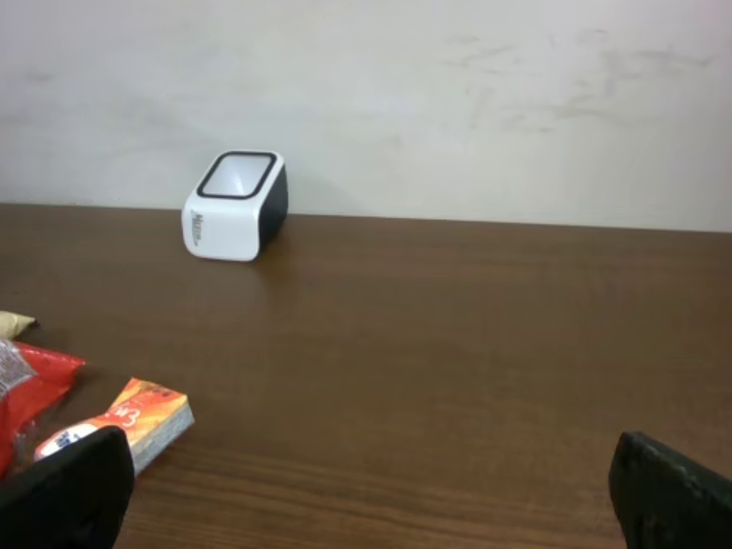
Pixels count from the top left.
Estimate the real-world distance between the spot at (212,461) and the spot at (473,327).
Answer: ~0.231 m
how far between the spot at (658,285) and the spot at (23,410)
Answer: ~0.532 m
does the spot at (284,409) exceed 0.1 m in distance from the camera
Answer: yes
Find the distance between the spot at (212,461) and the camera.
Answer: ~0.304 m
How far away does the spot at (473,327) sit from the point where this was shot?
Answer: ~0.422 m
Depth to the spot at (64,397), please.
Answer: ~0.359 m
